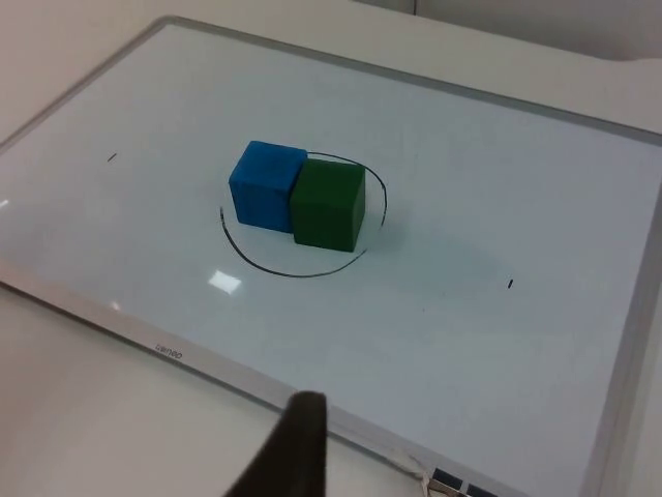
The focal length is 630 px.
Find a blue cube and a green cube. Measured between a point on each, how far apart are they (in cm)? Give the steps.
Blue cube: at (263, 178), depth ≈ 48.4 cm
Green cube: at (327, 201), depth ≈ 46.4 cm
Gap in the image plane ≈ 5.3 cm
Depth gap = 48.4 - 46.4 = 2.0 cm
Straight-line distance = sqrt(gap in the image plane^2 + depth gap^2) = sqrt(5.3^2 + 2.0^2) = 5.7 cm
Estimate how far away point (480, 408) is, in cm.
40.9
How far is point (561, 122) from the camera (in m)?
0.590
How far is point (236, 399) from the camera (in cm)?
42.4
